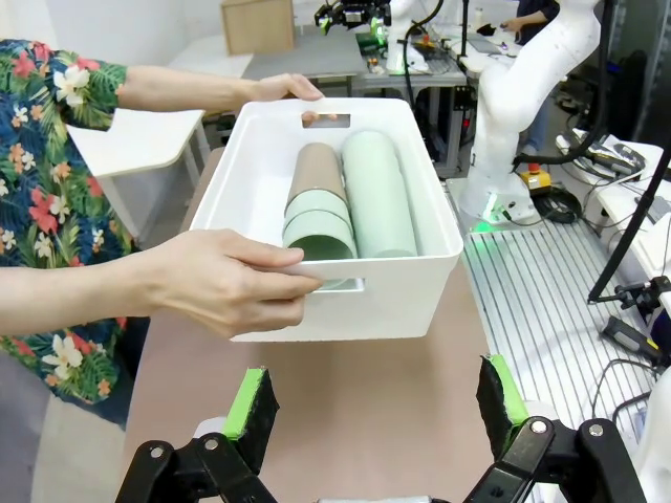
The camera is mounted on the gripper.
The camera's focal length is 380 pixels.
does point (261, 52) exceed 5000 millimetres in distance from the camera
Answer yes or no. -> no
Do you think point (633, 397) or point (586, 93) is closer to the camera? -> point (633, 397)
Say which is nearer to the lens: point (172, 368) or point (365, 472). -> point (365, 472)
Camera distance of point (187, 190)? I need it in mm. Leave out the unit. -> 2470
Please report the distance between the lens and point (208, 359). I need it in mm. Leave out the unit. -> 594
